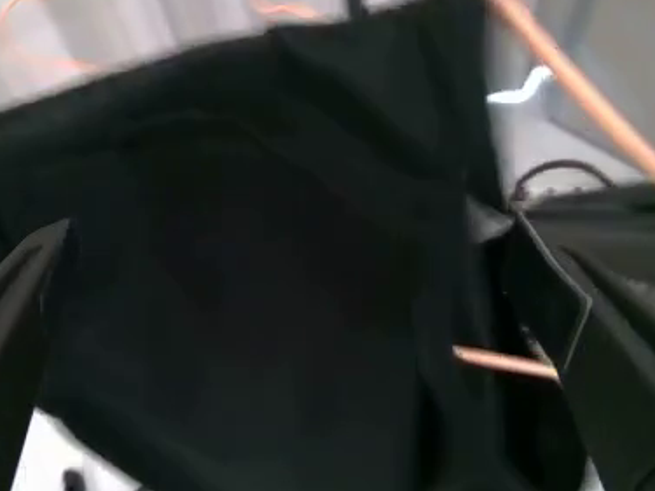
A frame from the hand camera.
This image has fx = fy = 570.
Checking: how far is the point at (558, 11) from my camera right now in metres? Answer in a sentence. In this image, the depth of the point at (558, 11) is roughly 1.68m.
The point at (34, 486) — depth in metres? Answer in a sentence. The distance between the lens and the point at (34, 486) is 1.19m.
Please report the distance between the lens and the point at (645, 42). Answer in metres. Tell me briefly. From the lens, the point at (645, 42) is about 1.51m away.
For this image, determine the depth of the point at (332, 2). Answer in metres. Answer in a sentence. The distance from the camera to the point at (332, 2) comes out to 1.25m.
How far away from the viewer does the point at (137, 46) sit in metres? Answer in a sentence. From the look of it, the point at (137, 46) is 1.07m from the camera.
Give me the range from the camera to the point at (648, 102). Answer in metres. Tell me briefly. The point at (648, 102) sits 1.57m from the camera.
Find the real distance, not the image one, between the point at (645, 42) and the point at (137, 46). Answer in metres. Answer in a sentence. From the point at (645, 42) to the point at (137, 46) it is 1.22m.
